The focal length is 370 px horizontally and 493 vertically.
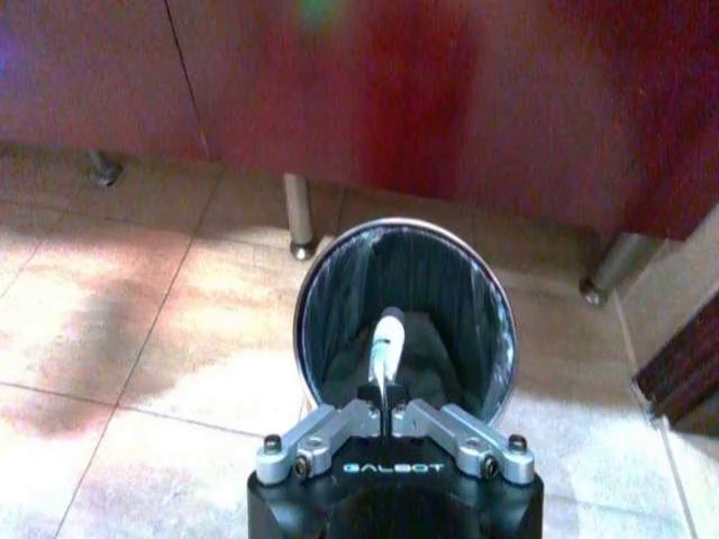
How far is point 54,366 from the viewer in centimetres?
63.6

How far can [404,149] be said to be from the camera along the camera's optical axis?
54.5 cm

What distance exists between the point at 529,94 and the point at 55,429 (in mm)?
799

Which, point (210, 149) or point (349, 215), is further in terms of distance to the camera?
point (349, 215)

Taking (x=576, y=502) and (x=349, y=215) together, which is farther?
(x=349, y=215)

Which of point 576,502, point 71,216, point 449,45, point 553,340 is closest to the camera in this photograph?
point 449,45

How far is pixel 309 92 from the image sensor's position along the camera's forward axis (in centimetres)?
51.6

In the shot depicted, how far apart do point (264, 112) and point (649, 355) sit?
2.301 feet

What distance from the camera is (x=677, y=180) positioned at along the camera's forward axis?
0.504 metres

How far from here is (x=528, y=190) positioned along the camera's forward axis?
551mm

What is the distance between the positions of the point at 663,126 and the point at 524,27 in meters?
0.213

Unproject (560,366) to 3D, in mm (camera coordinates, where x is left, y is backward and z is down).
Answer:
(-356, -657, 120)

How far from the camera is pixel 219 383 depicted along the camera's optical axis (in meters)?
0.630

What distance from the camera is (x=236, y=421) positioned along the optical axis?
1.960 feet

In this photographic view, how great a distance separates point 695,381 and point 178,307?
2.839 feet

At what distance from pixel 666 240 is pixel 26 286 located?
118.3cm

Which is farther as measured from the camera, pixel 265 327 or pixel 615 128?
pixel 265 327

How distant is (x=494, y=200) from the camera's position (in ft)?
1.874

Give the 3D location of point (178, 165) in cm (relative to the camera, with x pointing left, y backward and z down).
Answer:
(46.2, -91.3, -21.1)

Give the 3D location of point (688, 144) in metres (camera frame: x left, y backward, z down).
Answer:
(-0.424, -0.473, -0.131)

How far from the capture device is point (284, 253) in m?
0.782

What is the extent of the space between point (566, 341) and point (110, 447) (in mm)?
793

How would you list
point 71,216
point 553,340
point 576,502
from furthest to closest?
point 71,216 > point 553,340 > point 576,502
